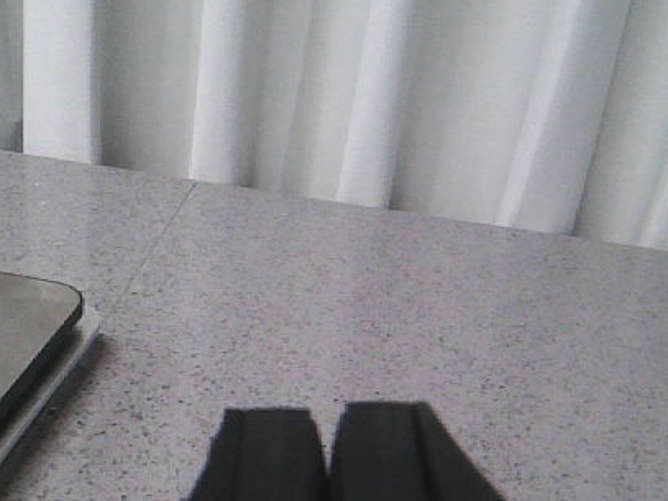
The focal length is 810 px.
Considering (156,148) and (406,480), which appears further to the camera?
(156,148)

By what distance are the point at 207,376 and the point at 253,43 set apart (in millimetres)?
328

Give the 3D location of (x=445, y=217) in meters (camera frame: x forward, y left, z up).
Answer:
(0.724, -0.099, 0.029)

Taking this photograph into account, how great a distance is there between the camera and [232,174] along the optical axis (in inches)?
27.84

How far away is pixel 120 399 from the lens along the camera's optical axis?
406 millimetres

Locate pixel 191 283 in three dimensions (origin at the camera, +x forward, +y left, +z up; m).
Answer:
(0.529, 0.094, -0.022)

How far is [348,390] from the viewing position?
44.4 cm

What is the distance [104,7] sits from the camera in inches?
25.87

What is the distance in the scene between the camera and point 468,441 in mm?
419

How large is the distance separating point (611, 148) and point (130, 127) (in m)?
0.42

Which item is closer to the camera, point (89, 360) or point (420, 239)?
point (89, 360)

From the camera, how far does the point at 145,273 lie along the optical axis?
0.53 meters

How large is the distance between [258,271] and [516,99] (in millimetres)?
279

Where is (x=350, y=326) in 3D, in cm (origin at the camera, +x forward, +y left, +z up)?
(50.8, -1.0, -4.7)

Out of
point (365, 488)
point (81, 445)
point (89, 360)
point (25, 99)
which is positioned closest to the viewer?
point (365, 488)

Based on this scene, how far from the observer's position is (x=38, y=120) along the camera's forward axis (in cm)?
70.1

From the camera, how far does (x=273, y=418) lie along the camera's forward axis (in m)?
0.10

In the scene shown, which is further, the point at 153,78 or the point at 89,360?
the point at 153,78

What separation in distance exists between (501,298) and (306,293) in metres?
0.14

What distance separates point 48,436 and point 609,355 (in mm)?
343

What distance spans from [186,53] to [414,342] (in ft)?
1.09

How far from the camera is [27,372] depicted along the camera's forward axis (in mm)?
360

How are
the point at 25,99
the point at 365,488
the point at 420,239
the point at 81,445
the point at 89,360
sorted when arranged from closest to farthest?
1. the point at 365,488
2. the point at 81,445
3. the point at 89,360
4. the point at 420,239
5. the point at 25,99
